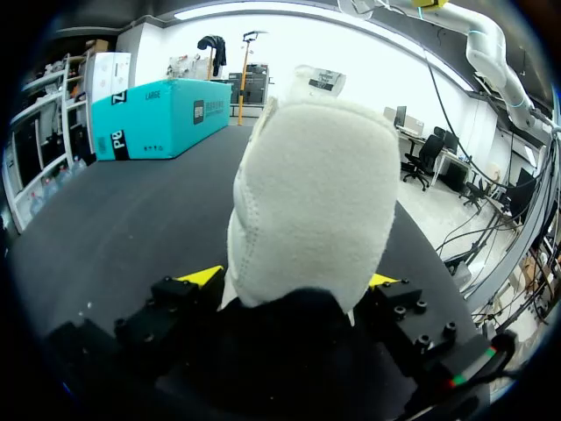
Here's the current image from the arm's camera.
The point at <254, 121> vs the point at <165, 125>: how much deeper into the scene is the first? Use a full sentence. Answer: The distance from the camera to the point at <254, 121> exceeds that to the point at <165, 125> by 8.5 ft.
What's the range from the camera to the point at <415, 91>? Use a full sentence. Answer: From the lens, the point at <415, 91> is about 7.9 ft away.
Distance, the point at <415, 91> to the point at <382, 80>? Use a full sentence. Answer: The vector from the point at <415, 91> to the point at <382, 80> has a length of 2.7 ft.
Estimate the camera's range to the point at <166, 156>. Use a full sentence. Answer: The camera's distance to the point at <166, 156> comes out to 1.0 ft.
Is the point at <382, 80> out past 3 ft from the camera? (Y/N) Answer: Y
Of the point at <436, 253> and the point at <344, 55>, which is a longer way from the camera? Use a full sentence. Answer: Comparing the point at <436, 253> with the point at <344, 55>, the object at greater depth is the point at <344, 55>.
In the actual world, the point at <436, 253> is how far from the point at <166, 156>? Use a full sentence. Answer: The distance of the point at <436, 253> from the point at <166, 156> is about 1.5 ft.
